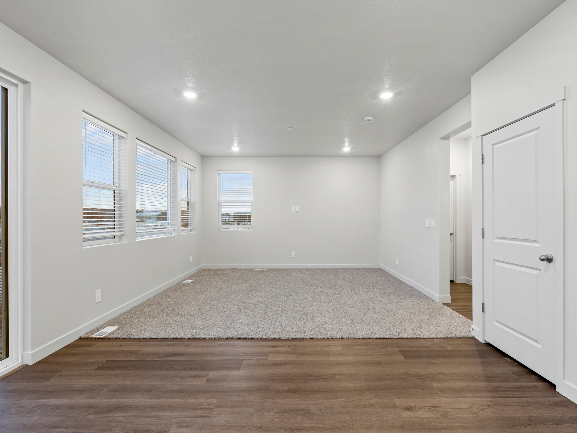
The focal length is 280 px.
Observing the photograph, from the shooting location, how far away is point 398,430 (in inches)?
57.5

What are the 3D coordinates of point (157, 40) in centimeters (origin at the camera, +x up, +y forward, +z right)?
(133, 213, -99)

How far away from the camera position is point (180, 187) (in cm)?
507

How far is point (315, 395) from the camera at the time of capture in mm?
1766

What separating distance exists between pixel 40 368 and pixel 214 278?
121 inches

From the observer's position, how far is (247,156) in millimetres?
6082

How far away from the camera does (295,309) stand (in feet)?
11.4

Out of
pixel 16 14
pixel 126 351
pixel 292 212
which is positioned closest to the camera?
pixel 16 14

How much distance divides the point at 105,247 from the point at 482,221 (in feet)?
12.4

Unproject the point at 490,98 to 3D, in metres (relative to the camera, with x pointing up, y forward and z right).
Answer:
(1.02, 2.35, 1.76)

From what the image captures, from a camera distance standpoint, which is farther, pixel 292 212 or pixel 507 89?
pixel 292 212

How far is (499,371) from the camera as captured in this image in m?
1.99

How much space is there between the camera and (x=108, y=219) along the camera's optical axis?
3.22 metres

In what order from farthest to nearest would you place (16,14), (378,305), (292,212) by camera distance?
1. (292,212)
2. (378,305)
3. (16,14)

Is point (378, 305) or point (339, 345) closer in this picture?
point (339, 345)

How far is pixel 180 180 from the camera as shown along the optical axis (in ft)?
16.6

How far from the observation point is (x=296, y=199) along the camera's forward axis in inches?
241

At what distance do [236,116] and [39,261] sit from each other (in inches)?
101

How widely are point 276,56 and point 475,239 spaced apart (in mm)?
2407

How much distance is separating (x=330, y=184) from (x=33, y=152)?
16.0ft

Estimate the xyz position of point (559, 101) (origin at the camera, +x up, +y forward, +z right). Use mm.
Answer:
(737, 1731, 1744)

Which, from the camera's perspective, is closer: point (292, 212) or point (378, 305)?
point (378, 305)

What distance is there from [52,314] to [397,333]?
308 centimetres
